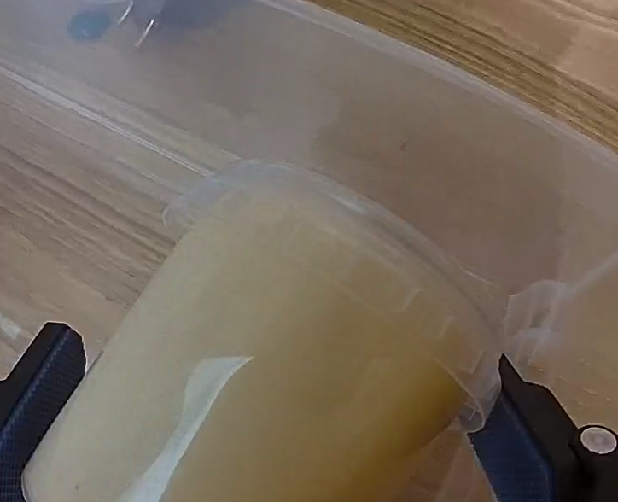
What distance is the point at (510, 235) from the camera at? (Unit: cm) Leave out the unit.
14.6
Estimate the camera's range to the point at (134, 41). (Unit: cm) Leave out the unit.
14.9
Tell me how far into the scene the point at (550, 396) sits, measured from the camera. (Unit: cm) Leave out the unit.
8.7
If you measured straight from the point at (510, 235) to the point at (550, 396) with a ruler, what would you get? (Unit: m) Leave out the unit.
0.068
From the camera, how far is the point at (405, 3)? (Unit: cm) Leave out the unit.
22.3
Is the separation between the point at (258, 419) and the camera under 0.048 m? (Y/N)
N
